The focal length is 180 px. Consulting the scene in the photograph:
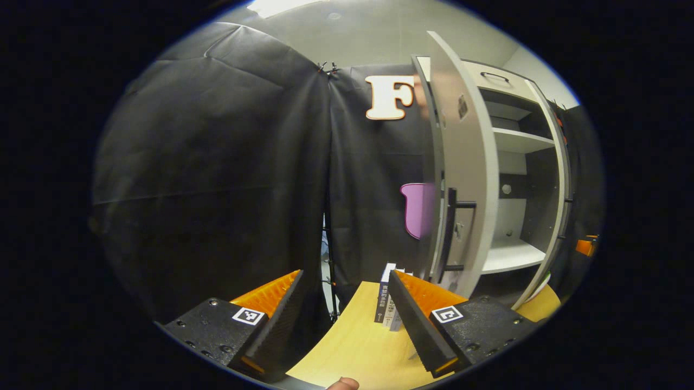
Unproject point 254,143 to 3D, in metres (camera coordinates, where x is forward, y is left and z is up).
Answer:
(0.390, 0.242, 0.161)

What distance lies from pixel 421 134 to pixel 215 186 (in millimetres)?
742

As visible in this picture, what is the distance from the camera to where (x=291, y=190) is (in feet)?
1.772

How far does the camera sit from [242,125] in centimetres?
34.4

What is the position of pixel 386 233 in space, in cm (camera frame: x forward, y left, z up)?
(80.4, -19.3, -20.0)

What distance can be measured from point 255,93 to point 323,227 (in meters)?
0.693

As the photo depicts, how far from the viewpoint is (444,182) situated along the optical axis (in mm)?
349

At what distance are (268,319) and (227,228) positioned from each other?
0.356 metres

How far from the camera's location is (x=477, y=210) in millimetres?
159

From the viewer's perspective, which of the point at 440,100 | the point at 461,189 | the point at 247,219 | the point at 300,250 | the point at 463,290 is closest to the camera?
the point at 463,290

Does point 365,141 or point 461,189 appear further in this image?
point 365,141

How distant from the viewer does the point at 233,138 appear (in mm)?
329

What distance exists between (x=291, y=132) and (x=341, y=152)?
0.986ft

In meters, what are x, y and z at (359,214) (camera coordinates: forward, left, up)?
(0.816, -0.061, -0.091)

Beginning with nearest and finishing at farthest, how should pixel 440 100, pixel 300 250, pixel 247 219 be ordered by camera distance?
pixel 440 100 < pixel 247 219 < pixel 300 250

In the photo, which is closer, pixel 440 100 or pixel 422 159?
pixel 440 100

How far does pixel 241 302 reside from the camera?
0.244 ft

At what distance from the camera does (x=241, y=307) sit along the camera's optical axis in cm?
6.3

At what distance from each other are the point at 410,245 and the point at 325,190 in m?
0.504

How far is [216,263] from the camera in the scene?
11.42 inches

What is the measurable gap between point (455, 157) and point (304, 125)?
1.726 feet

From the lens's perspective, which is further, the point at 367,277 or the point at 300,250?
the point at 367,277

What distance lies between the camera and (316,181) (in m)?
0.677
